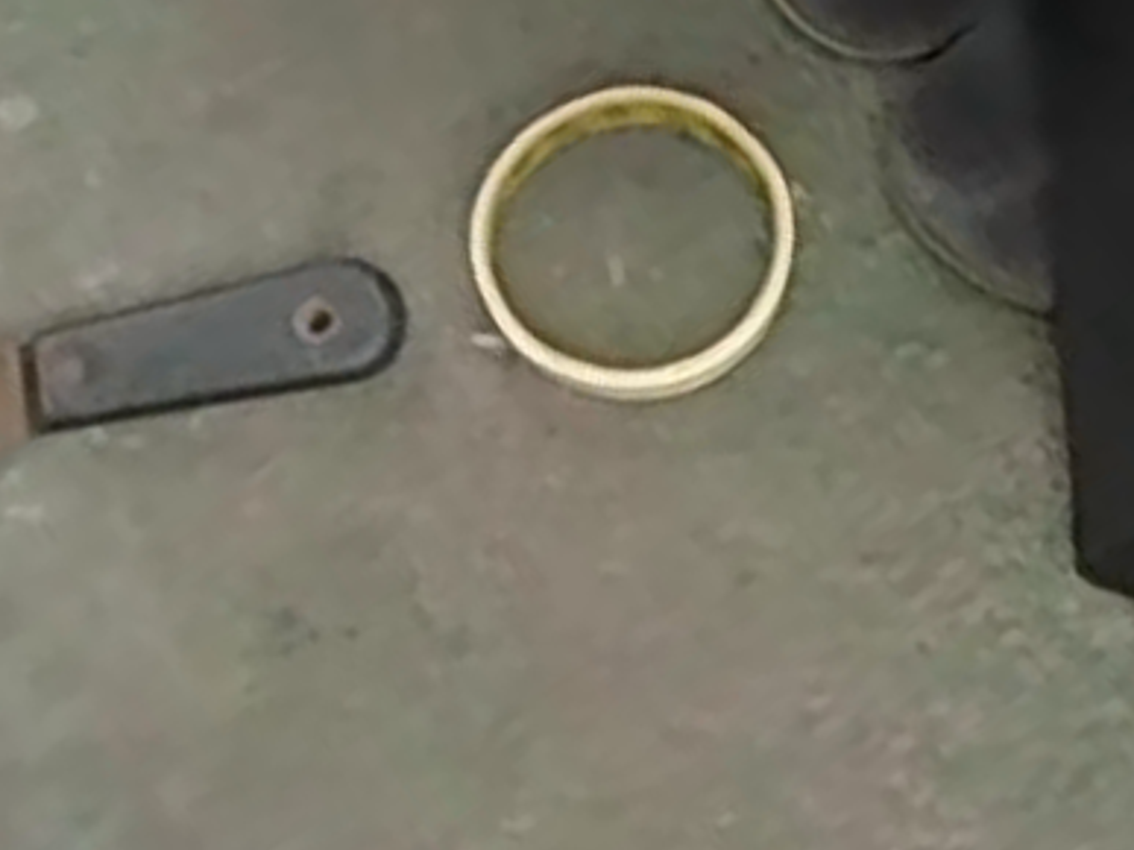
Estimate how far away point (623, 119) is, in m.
0.545
